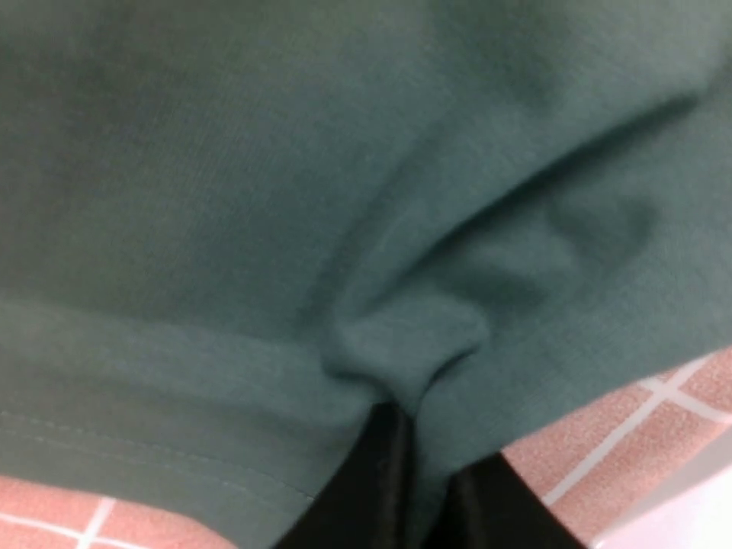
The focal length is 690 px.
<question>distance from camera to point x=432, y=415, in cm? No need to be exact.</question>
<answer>10 centimetres</answer>
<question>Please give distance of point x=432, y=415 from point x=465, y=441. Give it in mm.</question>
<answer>6 millimetres</answer>
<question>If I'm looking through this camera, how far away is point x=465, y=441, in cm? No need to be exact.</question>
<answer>10 centimetres</answer>
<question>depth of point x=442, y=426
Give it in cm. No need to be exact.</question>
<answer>10 centimetres</answer>
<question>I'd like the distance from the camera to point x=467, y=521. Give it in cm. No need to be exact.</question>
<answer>8 centimetres</answer>
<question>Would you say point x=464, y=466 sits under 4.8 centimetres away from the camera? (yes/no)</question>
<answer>No</answer>
